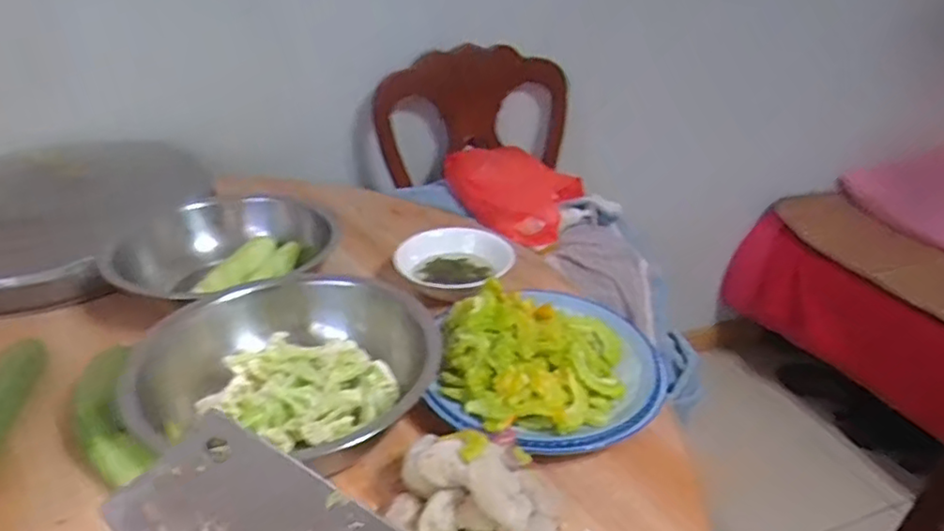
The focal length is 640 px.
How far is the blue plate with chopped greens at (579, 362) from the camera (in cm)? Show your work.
Endpoints: (426, 392), (668, 392)
Actual size ≈ 23.8 cm
Size in pixels = 668 − 426 = 242 px
Distance from the camera = focal length × actual size / size in pixels = 640 × 23.8 / 242 = 62.9 cm
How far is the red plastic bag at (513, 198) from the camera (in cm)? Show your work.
Endpoints: (444, 160), (561, 219)
Actual size ≈ 24.4 cm
Size in pixels = √((561 − 444)² + (219 − 160)²) = 131 px
Distance from the camera = focal length × actual size / size in pixels = 640 × 24.4 / 131 = 119.2 cm
